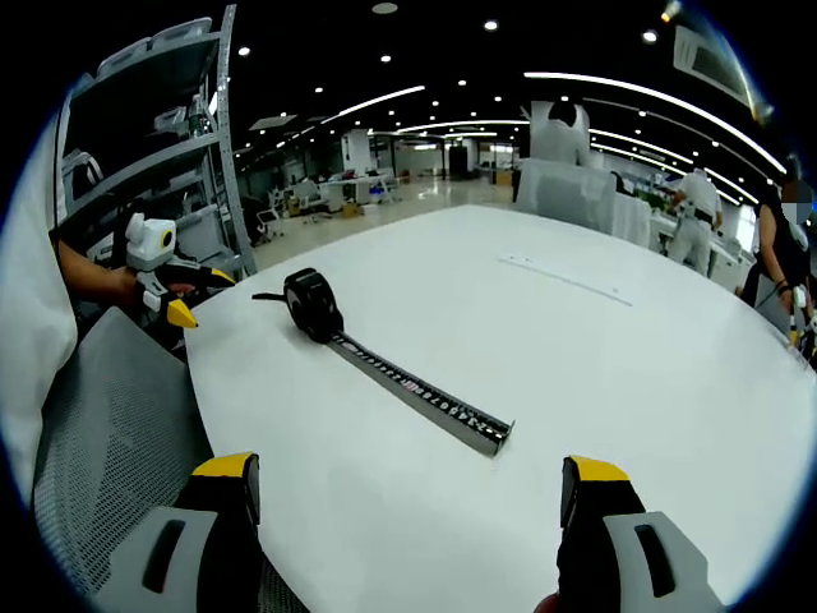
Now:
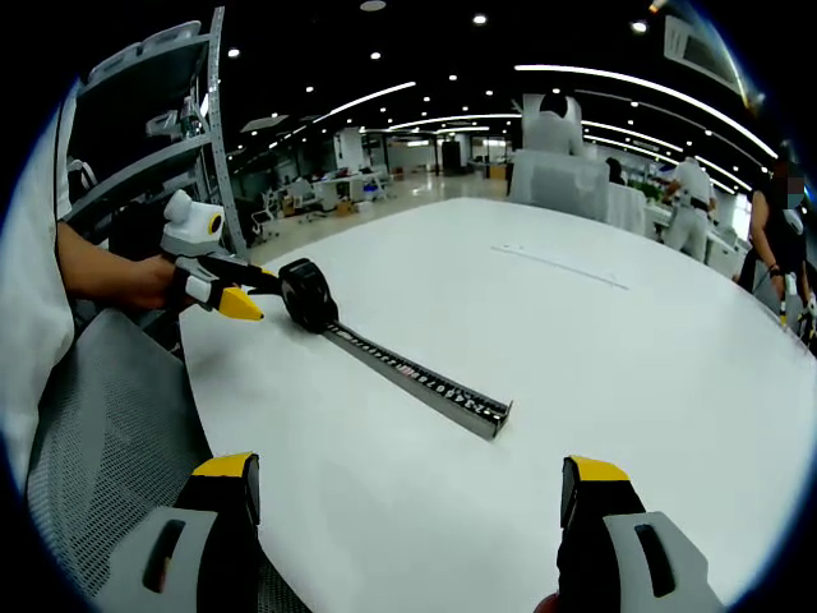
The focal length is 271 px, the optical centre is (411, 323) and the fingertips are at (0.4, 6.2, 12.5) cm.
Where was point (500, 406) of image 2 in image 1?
[502, 425]
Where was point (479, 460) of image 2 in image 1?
[480, 476]
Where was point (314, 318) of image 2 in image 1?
[319, 329]
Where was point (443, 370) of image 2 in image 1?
[446, 388]
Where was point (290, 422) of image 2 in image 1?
[294, 430]
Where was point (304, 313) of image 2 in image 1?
[309, 323]
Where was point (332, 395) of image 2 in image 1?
[336, 406]
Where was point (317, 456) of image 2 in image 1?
[318, 462]
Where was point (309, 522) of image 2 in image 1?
[312, 529]
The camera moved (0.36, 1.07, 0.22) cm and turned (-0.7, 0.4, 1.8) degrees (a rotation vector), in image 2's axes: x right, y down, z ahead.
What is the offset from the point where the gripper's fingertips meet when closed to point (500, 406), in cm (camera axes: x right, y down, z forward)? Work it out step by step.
In image 1: (502, 425)
Lens distortion: too large to triangulate
Depth by eye ≈ 20.2 cm
Right of the camera ≈ 7.1 cm
Down from the camera ≈ 6.6 cm
Offset = (right, down, depth) - fingertips = (7.1, 6.6, 20.2) - (0.4, 6.2, 12.5) = (6.7, 0.4, 7.7) cm
Between the fingers? no
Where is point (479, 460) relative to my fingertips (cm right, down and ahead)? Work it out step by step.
In image 1: (480, 476)
Lens distortion: too large to triangulate
Depth by eye ≈ 17.1 cm
Right of the camera ≈ 4.8 cm
Down from the camera ≈ 9.7 cm
Offset = (right, down, depth) - fingertips = (4.8, 9.7, 17.1) - (0.4, 6.2, 12.5) = (4.4, 3.5, 4.6) cm
Between the fingers? no
